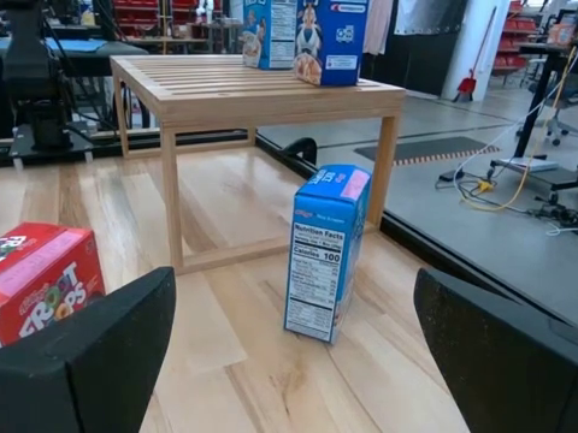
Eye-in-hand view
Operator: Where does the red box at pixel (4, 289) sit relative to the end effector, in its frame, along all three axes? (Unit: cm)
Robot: Left 11.7 centimetres / down 2.8 centimetres / forward 4.6 centimetres
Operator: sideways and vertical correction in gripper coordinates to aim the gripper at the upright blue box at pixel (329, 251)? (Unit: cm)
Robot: Right 3.7 centimetres / down 5.9 centimetres
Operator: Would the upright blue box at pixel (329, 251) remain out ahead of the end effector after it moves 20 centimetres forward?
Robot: Nope
